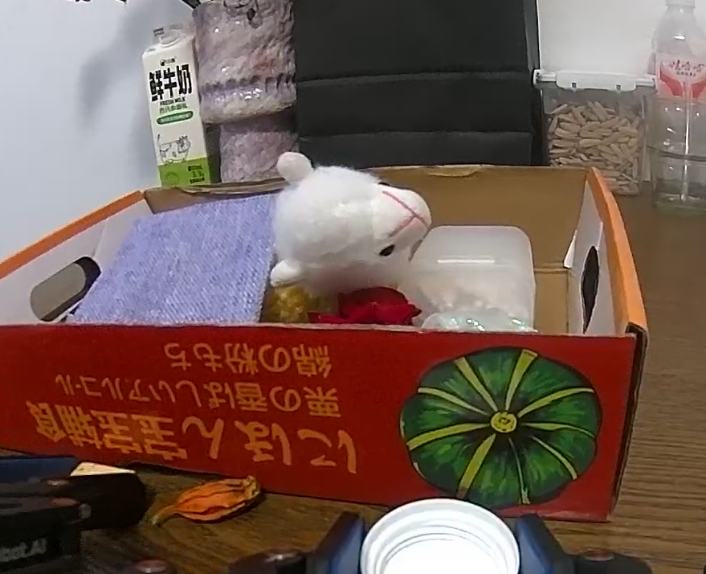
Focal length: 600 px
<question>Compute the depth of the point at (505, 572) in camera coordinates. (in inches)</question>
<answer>4.8 in.</answer>
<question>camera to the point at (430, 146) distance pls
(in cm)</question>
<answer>60.8 cm.</answer>
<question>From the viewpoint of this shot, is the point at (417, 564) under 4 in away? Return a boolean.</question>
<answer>False</answer>
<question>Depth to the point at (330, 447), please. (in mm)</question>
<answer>190 mm.</answer>
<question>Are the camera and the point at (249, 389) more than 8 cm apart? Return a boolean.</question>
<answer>True</answer>
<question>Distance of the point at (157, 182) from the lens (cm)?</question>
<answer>90.6 cm.</answer>
